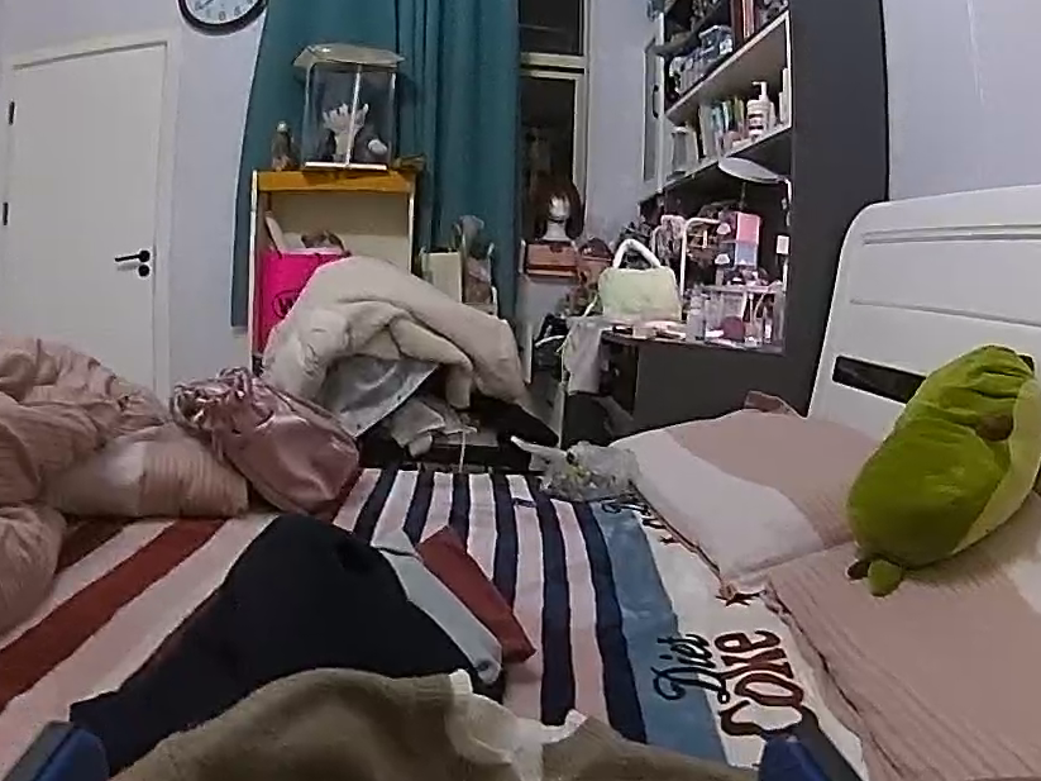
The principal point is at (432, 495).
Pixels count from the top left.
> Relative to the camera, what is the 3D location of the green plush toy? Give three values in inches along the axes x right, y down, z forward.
(22.5, -1.9, 27.9)
